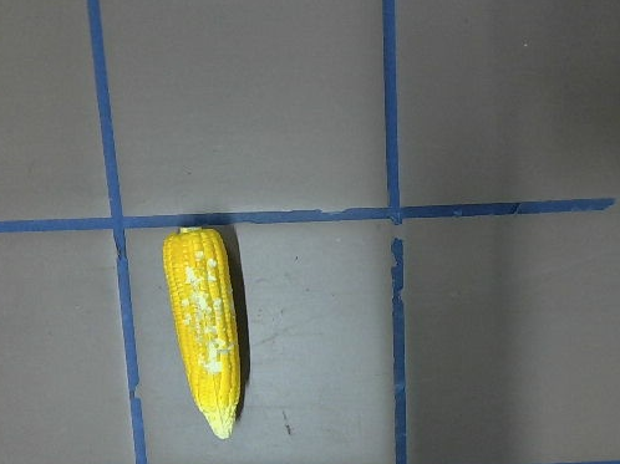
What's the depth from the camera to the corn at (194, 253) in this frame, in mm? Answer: 451 mm
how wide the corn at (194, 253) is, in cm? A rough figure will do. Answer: 5 cm
